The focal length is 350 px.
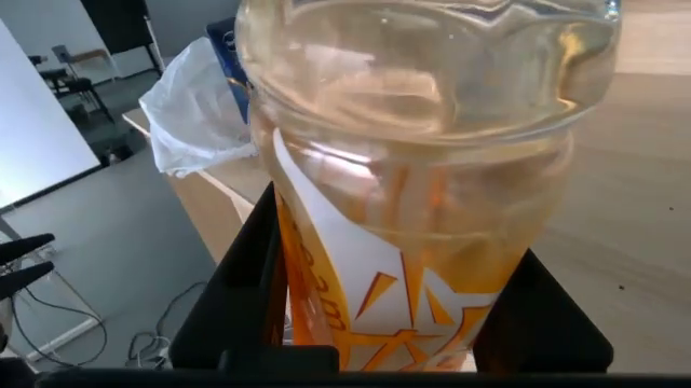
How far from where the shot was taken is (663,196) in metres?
0.308

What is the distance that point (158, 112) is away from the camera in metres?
0.582

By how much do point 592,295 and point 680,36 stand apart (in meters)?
0.352

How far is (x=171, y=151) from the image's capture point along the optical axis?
1.846ft

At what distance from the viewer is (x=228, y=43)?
540 mm

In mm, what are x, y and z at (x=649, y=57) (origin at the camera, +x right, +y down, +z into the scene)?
(376, -168, 429)

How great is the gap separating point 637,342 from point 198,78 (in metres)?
0.678

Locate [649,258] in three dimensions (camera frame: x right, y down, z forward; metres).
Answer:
(0.237, 0.050, 0.270)

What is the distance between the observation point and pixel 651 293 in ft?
0.823

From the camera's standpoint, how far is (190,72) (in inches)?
24.09

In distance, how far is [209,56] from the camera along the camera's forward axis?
628 mm

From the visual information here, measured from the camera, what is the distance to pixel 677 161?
1.099 ft

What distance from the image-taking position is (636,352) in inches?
8.91

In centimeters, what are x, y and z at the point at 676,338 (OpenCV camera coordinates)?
(21.6, 9.5, 22.7)
